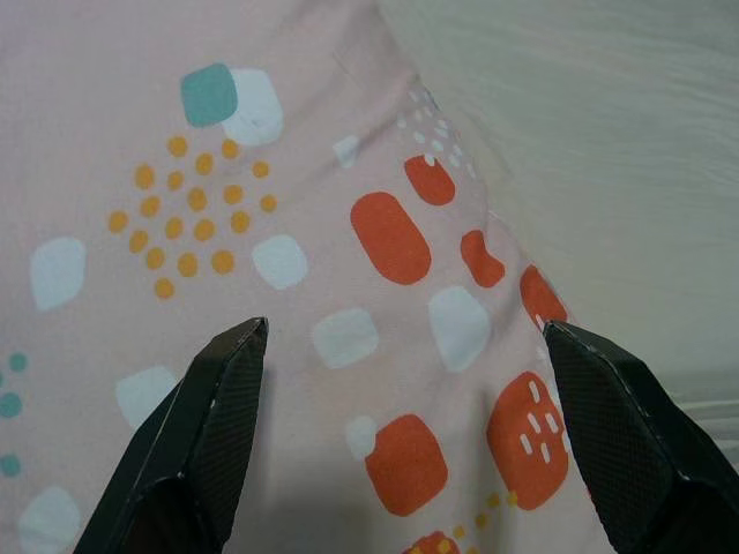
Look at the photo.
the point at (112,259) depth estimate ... 144 mm
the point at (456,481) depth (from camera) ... 157 mm
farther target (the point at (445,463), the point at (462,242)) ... the point at (462,242)
